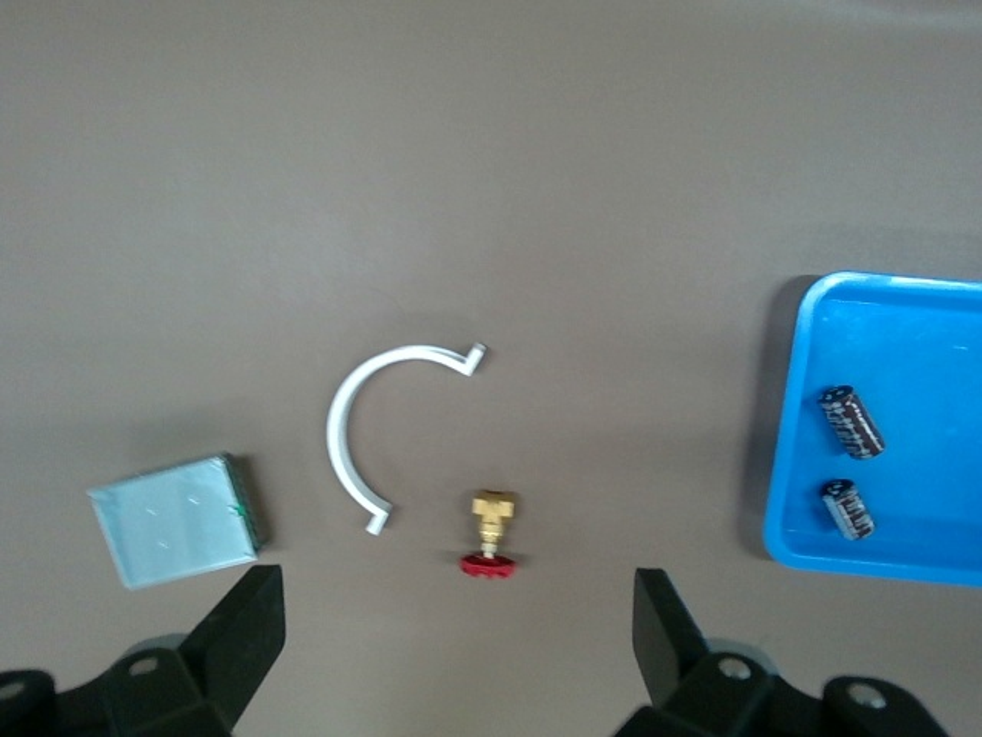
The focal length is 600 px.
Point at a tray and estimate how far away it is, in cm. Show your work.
Pixel: (898, 338)
Endpoints: (870, 574), (898, 276)
Span in pixels = √((898 − 870)² + (574 − 276)²) = 299 px
Real span ≈ 26.1 cm
Distance = focal length × real span ÷ span in pixels = 600 × 26.1 ÷ 299 = 52.4 cm
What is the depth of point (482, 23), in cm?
50.3
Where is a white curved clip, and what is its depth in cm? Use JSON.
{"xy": [339, 453], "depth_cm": 53.9}
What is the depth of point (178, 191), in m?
0.53
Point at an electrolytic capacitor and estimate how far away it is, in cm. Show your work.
Pixel: (847, 413)
Endpoints: (832, 389), (871, 457)
Span in pixels = √((871 − 832)² + (457 − 389)²) = 78 px
Real span ≈ 6.6 cm
Distance = focal length × real span ÷ span in pixels = 600 × 6.6 ÷ 78 = 50.8 cm
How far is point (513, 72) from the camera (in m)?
0.51
